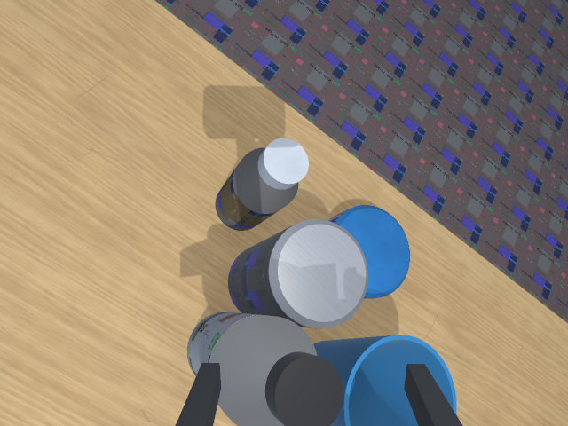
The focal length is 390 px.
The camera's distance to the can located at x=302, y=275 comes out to 22.5 centimeters.
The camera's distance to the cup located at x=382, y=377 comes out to 31.7 centimeters.
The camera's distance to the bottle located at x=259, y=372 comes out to 17.4 centimeters.
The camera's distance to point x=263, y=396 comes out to 17.0 centimeters.
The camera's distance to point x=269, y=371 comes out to 17.1 centimeters.
